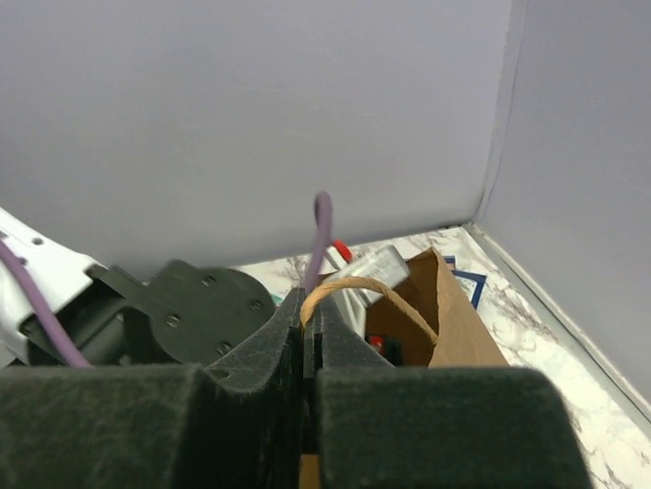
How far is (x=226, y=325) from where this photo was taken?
0.593 feet

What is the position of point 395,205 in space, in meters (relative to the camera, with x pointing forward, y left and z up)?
(0.794, -0.134, 0.081)

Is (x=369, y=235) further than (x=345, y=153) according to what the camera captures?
Yes

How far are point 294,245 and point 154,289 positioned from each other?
0.609m

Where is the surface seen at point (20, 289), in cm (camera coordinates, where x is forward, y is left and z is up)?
(22.1, 17.1, -2.4)

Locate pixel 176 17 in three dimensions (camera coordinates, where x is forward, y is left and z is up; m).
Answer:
(0.522, 0.199, 0.301)

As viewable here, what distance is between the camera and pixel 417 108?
68.3cm

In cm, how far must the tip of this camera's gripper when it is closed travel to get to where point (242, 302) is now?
5.5

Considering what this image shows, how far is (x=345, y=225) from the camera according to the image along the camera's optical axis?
0.794 metres

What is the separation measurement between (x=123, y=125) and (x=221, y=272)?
0.500 metres

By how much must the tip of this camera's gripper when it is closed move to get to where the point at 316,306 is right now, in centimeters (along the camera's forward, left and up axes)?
(-2.8, -0.4, 0.0)

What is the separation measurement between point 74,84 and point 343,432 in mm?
661

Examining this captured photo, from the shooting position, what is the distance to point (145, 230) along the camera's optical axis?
70.5cm

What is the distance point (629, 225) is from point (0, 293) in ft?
2.116

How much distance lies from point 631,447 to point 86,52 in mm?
849

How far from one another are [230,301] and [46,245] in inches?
5.44

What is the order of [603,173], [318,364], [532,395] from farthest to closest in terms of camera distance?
[603,173], [318,364], [532,395]

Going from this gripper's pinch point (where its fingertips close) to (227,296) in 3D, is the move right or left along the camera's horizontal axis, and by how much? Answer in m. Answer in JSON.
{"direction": "left", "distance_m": 0.041}

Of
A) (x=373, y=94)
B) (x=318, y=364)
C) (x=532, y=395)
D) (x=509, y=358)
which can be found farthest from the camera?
(x=373, y=94)

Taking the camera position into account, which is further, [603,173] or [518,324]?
[518,324]

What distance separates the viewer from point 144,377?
0.111 ft

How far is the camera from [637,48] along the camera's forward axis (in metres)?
0.466

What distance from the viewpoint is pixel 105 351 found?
0.225 m

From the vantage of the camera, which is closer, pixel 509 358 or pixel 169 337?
pixel 169 337

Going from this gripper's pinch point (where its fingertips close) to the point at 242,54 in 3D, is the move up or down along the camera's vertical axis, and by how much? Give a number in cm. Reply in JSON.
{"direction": "up", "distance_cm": 29.1}

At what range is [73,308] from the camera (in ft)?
0.762

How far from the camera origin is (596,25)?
1.675ft
